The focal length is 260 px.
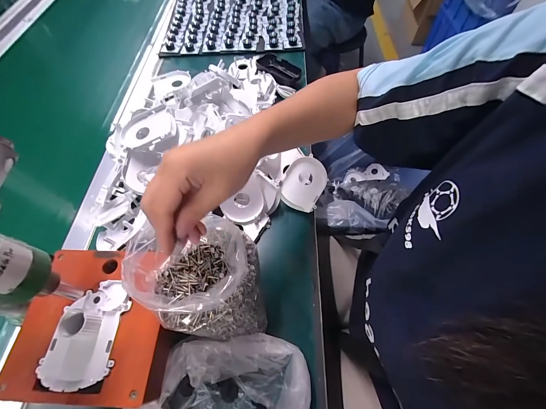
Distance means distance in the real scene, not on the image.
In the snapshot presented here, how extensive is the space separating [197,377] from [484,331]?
0.252 metres

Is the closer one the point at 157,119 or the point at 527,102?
the point at 527,102

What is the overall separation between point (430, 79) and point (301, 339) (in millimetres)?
325

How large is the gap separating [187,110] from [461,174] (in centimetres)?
38.9

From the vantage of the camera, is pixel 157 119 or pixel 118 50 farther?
pixel 118 50

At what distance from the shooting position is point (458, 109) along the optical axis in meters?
0.233

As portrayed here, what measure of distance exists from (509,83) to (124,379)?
423 mm

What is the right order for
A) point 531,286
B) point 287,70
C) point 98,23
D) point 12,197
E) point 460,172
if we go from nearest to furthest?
point 531,286 → point 460,172 → point 287,70 → point 12,197 → point 98,23

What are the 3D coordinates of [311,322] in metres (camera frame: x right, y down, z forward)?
(0.051, 0.156, 0.340)

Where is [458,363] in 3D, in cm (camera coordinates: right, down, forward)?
(13.8, 11.9, 19.1)

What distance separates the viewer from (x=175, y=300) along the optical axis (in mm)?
264

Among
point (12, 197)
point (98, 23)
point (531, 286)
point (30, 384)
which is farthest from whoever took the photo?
point (98, 23)

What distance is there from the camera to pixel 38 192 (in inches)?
32.68

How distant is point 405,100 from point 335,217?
0.338m

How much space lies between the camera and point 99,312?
27.5 centimetres

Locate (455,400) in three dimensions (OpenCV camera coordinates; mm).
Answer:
(132, 143, 186)

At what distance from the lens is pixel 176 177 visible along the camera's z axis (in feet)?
0.636

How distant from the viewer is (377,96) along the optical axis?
288mm

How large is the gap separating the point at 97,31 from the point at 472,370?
4.667ft

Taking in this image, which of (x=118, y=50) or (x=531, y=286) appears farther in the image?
(x=118, y=50)

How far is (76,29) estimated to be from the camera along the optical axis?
38.46 inches

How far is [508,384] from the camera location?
16.3 centimetres

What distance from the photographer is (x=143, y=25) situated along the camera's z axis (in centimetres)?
95.1
